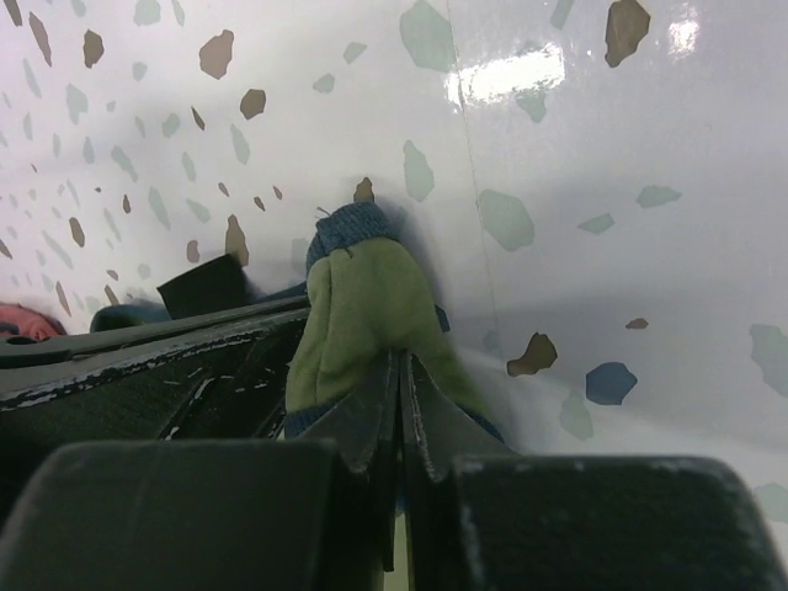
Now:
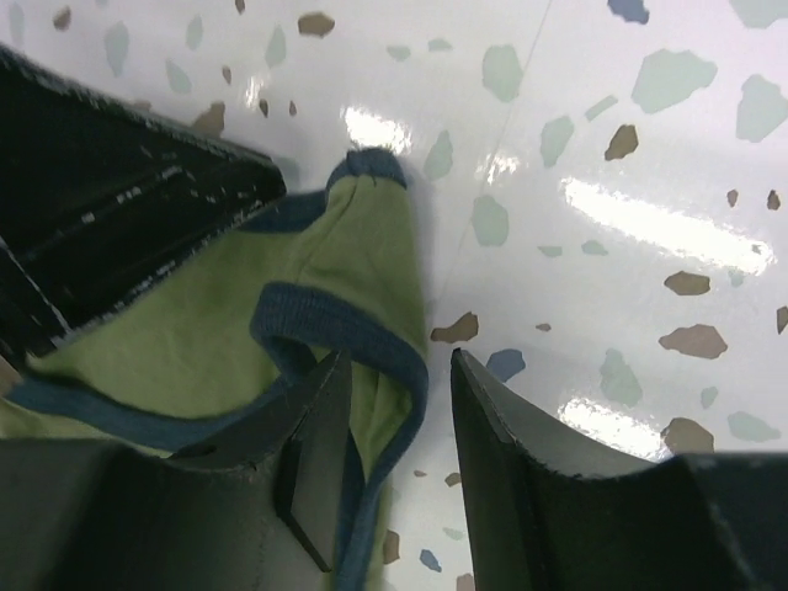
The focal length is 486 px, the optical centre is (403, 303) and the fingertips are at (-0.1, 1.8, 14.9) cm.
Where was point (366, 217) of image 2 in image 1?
[357, 293]
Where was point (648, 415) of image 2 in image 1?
out of view
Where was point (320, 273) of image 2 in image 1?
[335, 376]
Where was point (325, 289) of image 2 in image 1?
[345, 389]
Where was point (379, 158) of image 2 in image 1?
[349, 218]
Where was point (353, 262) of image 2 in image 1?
[363, 346]
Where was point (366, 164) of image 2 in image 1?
[334, 235]
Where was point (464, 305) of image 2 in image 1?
[527, 327]
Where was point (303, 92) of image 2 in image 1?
[277, 173]
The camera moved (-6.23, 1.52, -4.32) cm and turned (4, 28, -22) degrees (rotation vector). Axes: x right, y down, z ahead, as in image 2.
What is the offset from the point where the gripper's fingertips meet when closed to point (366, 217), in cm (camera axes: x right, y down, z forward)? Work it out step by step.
Same point in image 1: (357, 293)
Lens distortion: small
Without the rotation = (357, 293) rotated by (-4, -28, 22) degrees = (92, 257)
Parallax in x = 92 - 366 = -274 px
Pixels from centre = 92 - 403 = -311 px
Depth = (focal length * move right - pixels from centre * move ahead) / parallax = (486 * (-6.23) - (-311) * (-4.32)) / (-274) = (-3027.78 - 1343.52) / (-274) = -4371.3 / (-274) = 16.0 cm
Right of the camera = (x - centre x) * depth / focal length = (366 - 403) * 16.0 / 486 = -1.2 cm
Down from the camera = (y - centre y) * depth / focal length = (217 - 303) * 16.0 / 486 = -2.8 cm
Offset = (right, down, depth) - fingertips = (-1.2, -2.8, 16.0) - (-0.1, 1.8, 14.9) = (-1.1, -4.6, 1.1) cm
Between the fingers? no
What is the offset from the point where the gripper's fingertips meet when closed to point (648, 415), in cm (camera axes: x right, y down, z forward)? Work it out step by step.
Same point in image 1: out of view, so can't triangulate
Depth by eye: about 17.4 cm
Right of the camera = (x - centre x) * depth / focal length = (648 - 403) * 17.4 / 486 = 8.8 cm
Down from the camera = (y - centre y) * depth / focal length = (415 - 303) * 17.4 / 486 = 4.0 cm
Offset = (right, down, depth) - fingertips = (8.8, 4.0, 17.4) - (-0.1, 1.8, 14.9) = (8.9, 2.2, 2.5) cm
Between the fingers? no
